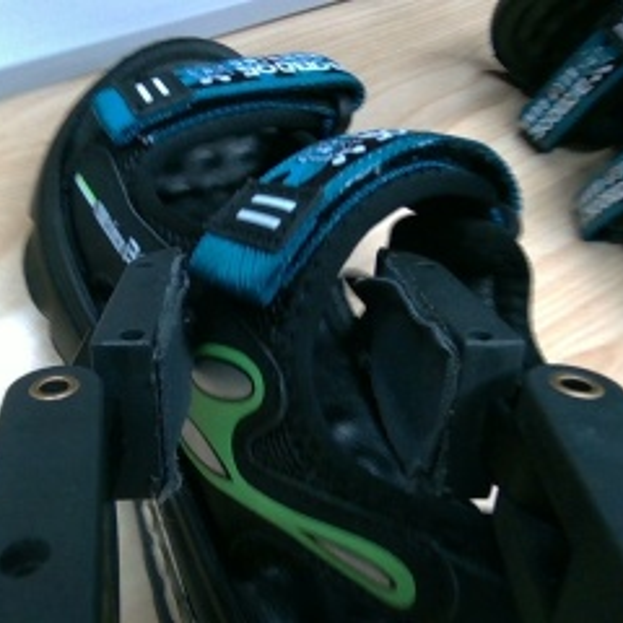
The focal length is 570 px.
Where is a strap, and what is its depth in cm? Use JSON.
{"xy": [154, 99], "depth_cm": 12.3}
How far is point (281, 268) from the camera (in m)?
0.086
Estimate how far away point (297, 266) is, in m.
0.087
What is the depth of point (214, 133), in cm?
12.9
